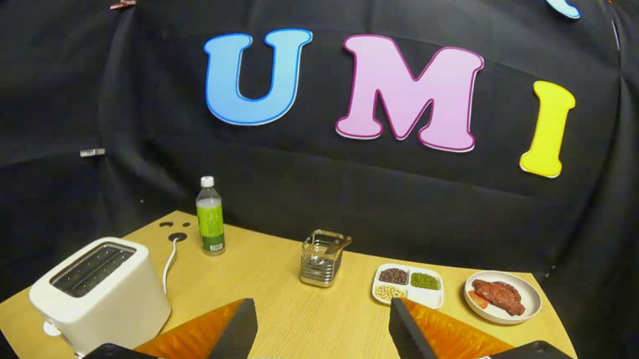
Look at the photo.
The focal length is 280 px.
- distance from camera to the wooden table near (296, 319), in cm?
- 44.0 centimetres
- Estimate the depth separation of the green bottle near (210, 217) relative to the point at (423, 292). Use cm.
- 8.1 centimetres
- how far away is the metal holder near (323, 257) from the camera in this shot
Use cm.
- 52.5 centimetres
